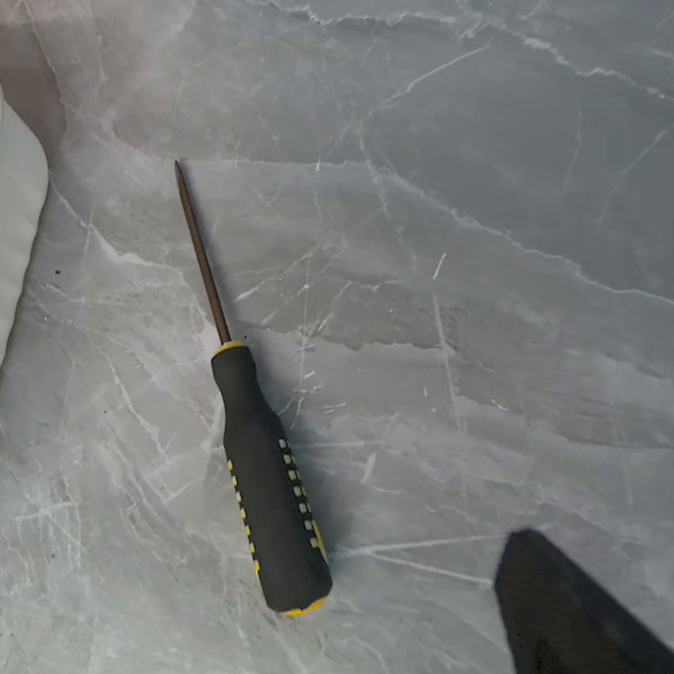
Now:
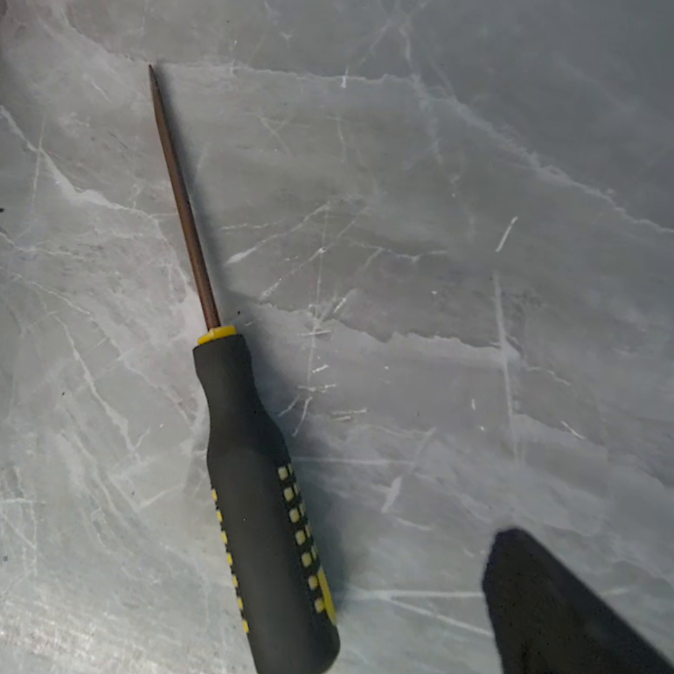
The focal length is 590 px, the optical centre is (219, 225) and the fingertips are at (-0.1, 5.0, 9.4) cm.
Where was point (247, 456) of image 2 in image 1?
[255, 431]
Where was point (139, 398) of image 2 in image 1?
[167, 409]
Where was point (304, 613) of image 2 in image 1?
[301, 547]
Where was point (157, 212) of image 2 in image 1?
[181, 266]
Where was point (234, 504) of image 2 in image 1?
[246, 470]
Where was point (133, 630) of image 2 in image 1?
[162, 606]
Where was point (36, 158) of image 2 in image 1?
[87, 232]
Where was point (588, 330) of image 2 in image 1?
[503, 330]
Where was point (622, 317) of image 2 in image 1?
[526, 319]
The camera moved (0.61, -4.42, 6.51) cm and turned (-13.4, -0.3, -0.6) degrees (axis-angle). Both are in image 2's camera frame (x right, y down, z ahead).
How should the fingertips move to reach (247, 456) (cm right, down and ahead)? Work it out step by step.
Match in image 1: (255, 431)
Lens distortion: small
With the camera's turn undone = (255, 431) rotated by (13.4, 0.3, 0.6) degrees = (255, 286)
Parallax in y = 286 - 456 = -170 px
Pixels from centre = 286 - 225 = 61 px
Depth = (focal length * move down - pixels from centre * move ahead) / parallax = (590 * (-4.42) - 61 * 6.51) / (-170) = (-2607.8 - 397.11) / (-170) = -3004.91 / (-170) = 17.7 cm
Right of the camera: about 0.9 cm
Down from the camera: about 6.5 cm
Offset = (right, down, depth) - fingertips = (0.9, 6.5, 17.7) - (-0.1, 5.0, 9.4) = (1.0, 1.5, 8.3) cm
Would the fingertips close on that exact spot? no
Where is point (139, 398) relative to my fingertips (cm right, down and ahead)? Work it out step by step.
Match in image 1: (167, 409)
Lens distortion: small
With the camera's turn undone = (167, 409) rotated by (13.4, 0.3, 0.6) degrees = (171, 265)
Parallax in y = 265 - 398 = -133 px
Pixels from centre = 265 - 225 = 40 px
Depth = (focal length * move down - pixels from centre * move ahead) / parallax = (590 * (-4.42) - 40 * 6.51) / (-133) = (-2607.8 - 260.4) / (-133) = -2868.2 / (-133) = 21.6 cm
Right of the camera: about -2.9 cm
Down from the camera: about 5.9 cm
Offset = (right, down, depth) - fingertips = (-2.9, 5.9, 21.6) - (-0.1, 5.0, 9.4) = (-2.8, 0.9, 12.2) cm
Would the fingertips close on that exact spot? no
